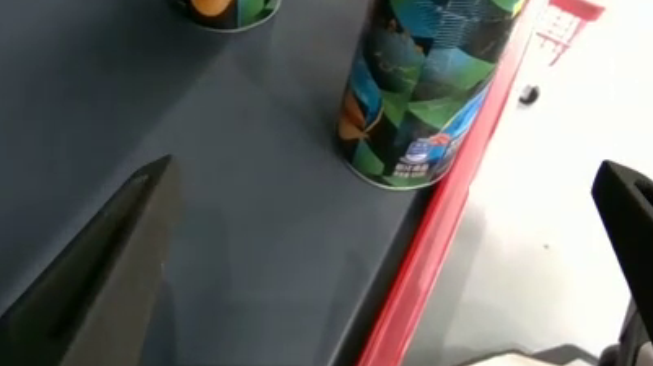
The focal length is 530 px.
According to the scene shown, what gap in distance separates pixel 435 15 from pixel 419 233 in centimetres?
10.7

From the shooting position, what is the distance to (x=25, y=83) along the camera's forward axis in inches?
10.78

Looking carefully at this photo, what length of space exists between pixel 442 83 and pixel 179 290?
140mm

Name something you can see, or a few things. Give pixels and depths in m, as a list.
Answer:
- tall green yellow-lidded chip canister (442, 46): 0.205 m

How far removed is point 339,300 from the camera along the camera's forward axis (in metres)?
0.231

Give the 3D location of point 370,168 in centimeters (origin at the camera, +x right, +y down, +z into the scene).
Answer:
(2.2, -0.7, 25.9)

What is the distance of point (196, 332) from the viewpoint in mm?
219

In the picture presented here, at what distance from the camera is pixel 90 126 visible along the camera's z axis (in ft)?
0.865

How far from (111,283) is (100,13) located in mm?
255

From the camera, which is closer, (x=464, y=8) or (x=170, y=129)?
(x=464, y=8)

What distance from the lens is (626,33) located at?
69.35 inches

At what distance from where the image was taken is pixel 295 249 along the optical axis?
24.1 centimetres

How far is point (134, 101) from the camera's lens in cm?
27.3

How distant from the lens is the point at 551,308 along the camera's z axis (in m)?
1.189

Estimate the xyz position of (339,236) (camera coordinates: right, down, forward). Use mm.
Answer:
(7, 25, 246)

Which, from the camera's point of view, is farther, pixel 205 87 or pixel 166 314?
pixel 205 87

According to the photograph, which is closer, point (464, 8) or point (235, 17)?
point (464, 8)

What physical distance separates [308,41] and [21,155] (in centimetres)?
15.5
